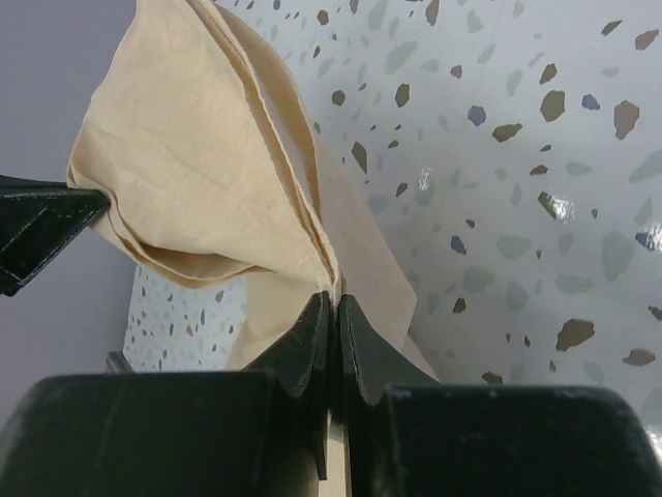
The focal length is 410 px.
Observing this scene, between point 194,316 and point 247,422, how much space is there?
56.8cm

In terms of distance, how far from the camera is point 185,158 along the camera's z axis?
0.210 meters

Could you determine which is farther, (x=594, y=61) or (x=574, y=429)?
(x=594, y=61)

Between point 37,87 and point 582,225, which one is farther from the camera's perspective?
point 37,87

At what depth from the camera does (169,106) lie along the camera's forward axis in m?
0.210

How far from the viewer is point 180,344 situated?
0.594 metres

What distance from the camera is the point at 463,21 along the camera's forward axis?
0.293 m

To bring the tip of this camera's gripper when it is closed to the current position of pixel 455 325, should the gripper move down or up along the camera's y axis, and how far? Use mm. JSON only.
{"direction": "down", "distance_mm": 32}

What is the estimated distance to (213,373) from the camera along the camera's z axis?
3.5cm

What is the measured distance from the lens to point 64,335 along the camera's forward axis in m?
0.737

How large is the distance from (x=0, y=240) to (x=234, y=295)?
0.257 m

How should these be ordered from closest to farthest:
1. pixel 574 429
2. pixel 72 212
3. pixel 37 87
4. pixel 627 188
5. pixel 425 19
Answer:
pixel 574 429 < pixel 627 188 < pixel 72 212 < pixel 425 19 < pixel 37 87

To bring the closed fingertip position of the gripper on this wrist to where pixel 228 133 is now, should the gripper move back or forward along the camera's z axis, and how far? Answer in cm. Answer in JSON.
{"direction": "forward", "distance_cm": 3.8}

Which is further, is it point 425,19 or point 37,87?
point 37,87

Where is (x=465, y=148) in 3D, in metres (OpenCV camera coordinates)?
(0.090, -0.075, 0.288)

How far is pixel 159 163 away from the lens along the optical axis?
22.5 cm

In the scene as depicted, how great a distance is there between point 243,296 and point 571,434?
467 mm

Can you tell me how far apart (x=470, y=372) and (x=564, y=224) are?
11.5 cm

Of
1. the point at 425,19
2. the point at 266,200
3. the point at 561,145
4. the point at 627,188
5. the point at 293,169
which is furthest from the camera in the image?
the point at 425,19

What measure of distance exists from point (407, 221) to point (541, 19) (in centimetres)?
15.8

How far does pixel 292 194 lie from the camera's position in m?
0.155

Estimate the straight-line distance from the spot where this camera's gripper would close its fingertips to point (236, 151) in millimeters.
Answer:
87

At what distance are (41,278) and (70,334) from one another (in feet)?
0.410

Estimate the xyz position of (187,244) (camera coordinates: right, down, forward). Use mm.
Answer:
(-87, -6, 234)

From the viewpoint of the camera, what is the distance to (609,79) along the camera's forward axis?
0.227 metres

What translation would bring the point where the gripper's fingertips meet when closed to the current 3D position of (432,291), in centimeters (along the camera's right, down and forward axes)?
(7.1, 0.9, 15.3)

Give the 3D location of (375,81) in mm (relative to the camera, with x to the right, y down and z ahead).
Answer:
(32, -149, 349)
